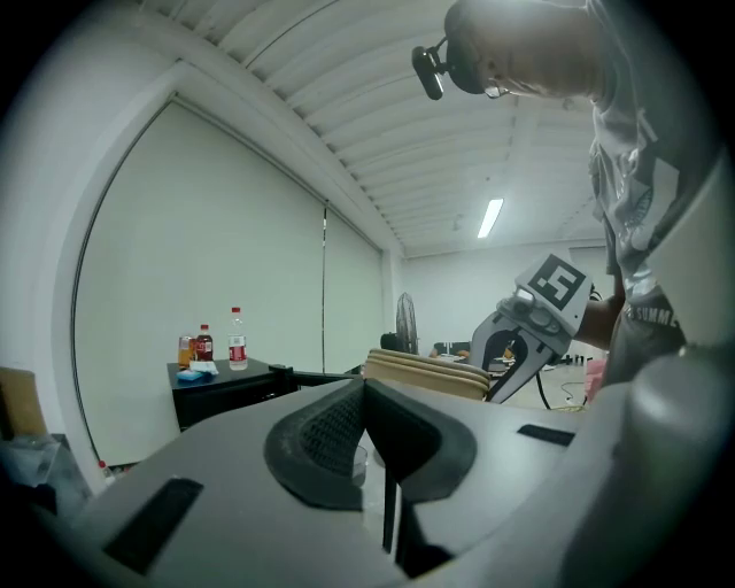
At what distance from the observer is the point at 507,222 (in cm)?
254.8

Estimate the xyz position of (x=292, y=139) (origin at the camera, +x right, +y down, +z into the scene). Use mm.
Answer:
(-628, -1316, 1118)

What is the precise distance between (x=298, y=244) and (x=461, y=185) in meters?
2.212

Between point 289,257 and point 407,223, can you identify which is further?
point 407,223

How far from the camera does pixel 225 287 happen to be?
34.62 inches

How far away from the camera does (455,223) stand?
2.422 meters

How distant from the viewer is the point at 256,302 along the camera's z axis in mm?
1064

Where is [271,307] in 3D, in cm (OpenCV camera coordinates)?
(-68.8, 9.9, 117.0)

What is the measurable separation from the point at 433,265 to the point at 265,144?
3676mm

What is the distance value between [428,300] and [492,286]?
1.399 metres

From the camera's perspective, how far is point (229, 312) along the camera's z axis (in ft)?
2.900

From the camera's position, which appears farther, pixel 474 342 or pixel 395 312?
pixel 395 312

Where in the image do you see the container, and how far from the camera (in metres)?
(419, 371), 0.171 metres

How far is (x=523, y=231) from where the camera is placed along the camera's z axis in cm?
272.3

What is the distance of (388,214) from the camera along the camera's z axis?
2.742 m

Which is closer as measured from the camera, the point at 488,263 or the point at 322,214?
the point at 322,214

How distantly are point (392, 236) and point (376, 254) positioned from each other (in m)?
0.535

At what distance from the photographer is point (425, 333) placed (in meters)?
3.549
